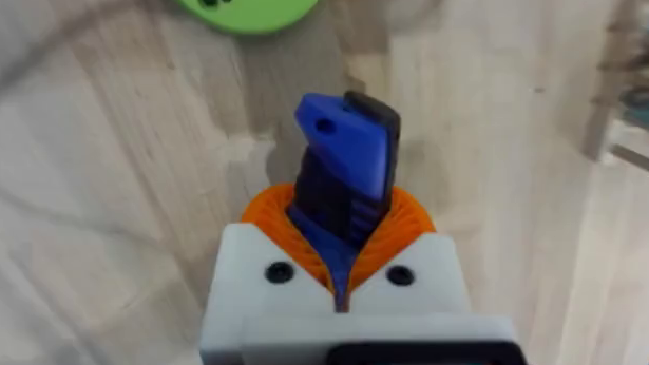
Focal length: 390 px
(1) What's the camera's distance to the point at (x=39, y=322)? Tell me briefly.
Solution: The camera sees the point at (x=39, y=322) at a depth of 26.9 centimetres.
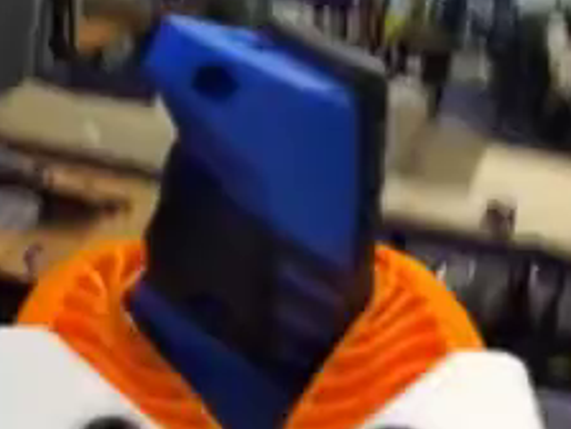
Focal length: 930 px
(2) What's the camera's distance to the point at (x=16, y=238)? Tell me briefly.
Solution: The camera sees the point at (x=16, y=238) at a depth of 153.3 centimetres.
